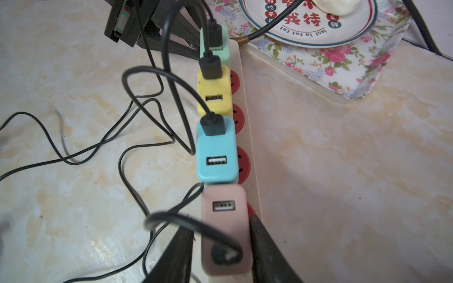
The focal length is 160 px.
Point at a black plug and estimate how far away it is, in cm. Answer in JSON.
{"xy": [211, 121], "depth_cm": 9.4}
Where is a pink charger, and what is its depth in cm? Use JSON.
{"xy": [224, 199], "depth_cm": 8.6}
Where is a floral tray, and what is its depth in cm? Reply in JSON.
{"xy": [345, 68], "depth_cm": 21.9}
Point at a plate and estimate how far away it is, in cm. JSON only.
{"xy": [312, 28], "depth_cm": 24.2}
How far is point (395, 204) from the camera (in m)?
0.156
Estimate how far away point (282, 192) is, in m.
0.164
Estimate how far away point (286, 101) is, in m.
0.205
